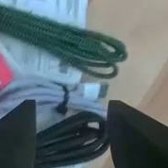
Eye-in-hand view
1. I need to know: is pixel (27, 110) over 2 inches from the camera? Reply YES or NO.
YES
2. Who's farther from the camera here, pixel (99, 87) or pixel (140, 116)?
pixel (99, 87)
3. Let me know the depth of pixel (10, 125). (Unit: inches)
3.2 inches
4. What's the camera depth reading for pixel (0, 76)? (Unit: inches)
6.0 inches
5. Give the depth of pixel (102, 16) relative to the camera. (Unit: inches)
10.0 inches
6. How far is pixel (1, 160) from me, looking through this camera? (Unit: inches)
2.5 inches
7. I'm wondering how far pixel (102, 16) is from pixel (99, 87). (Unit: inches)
2.5 inches
